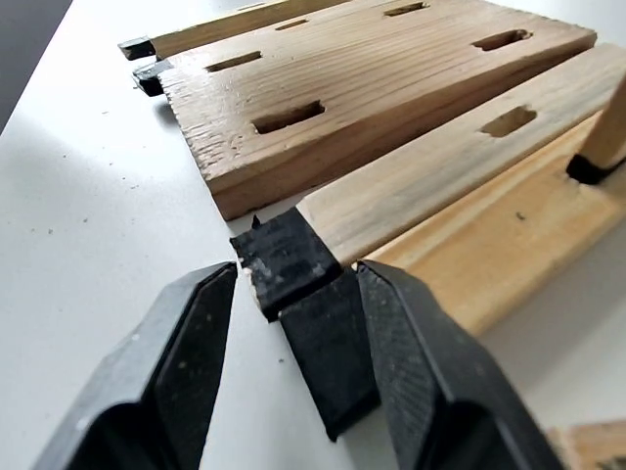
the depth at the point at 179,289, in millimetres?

75 millimetres

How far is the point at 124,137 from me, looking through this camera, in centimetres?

20.9 centimetres

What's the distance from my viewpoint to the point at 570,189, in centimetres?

11.3 centimetres

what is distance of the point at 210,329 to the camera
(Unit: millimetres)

75 millimetres

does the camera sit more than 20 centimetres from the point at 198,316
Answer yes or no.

no

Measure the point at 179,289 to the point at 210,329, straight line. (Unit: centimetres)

1.3 centimetres

